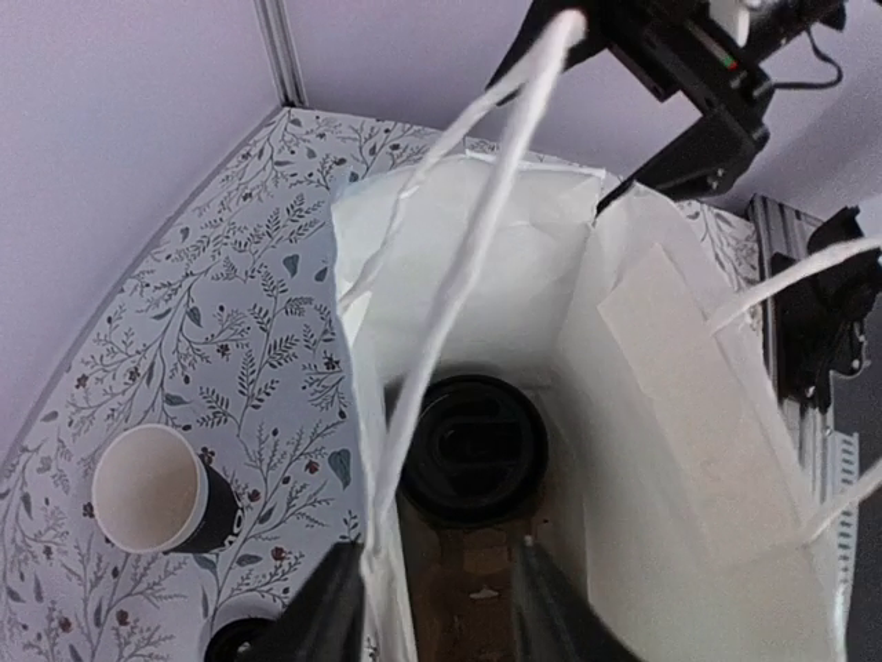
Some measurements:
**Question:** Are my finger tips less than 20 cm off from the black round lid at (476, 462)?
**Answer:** yep

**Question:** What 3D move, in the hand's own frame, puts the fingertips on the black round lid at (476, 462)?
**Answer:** right: 0.8 in; down: 3.4 in; forward: 5.0 in

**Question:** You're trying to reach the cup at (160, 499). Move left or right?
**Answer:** left

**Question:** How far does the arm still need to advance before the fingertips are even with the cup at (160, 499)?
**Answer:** 5.7 in

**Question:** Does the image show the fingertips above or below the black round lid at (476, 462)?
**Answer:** below

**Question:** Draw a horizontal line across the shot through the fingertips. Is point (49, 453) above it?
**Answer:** yep

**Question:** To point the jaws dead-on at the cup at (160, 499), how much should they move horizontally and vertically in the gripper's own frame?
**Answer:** left: 8.1 in; down: 6.2 in

